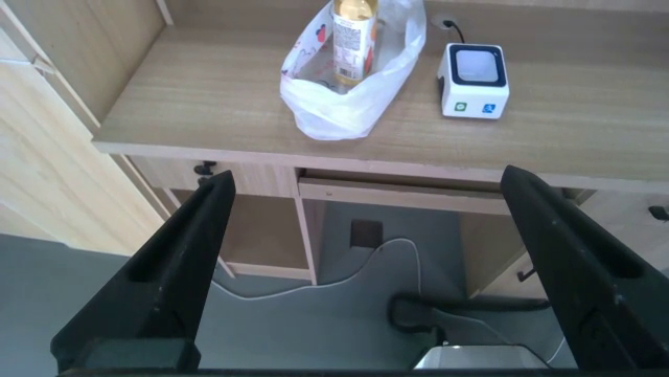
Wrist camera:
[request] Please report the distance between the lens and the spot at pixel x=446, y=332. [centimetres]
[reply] 103.4cm.
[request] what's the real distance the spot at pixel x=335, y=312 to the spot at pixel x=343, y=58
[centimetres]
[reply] 77.2cm.
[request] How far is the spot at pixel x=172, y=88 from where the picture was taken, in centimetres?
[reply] 59.8cm.
